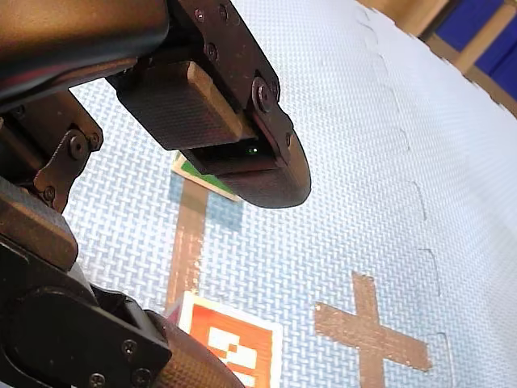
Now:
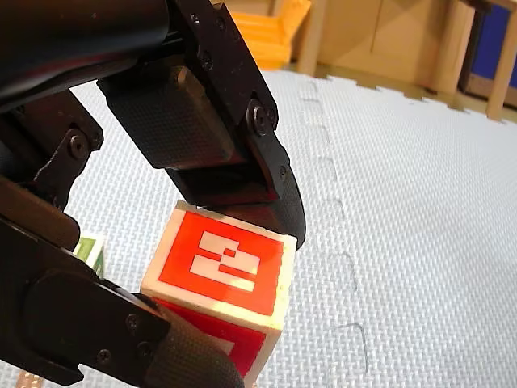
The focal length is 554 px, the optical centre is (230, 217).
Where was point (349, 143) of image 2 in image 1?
[402, 81]
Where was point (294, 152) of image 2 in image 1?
[365, 73]
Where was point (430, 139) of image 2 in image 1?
[456, 102]
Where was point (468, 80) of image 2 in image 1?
[431, 39]
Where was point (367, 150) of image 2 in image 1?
[416, 94]
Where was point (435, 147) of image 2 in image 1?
[461, 111]
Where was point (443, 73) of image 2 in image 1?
[408, 23]
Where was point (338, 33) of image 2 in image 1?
out of view
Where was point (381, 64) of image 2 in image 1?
out of view
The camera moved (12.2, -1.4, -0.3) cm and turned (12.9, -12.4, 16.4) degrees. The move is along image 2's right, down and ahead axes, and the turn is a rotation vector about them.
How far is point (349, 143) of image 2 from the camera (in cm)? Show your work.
In image 1: (402, 81)
Lens distortion: too large to triangulate
Estimated depth ~ 42.4 cm
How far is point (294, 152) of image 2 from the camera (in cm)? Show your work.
In image 1: (365, 73)
Lens distortion: too large to triangulate
Estimated depth ~ 39.9 cm
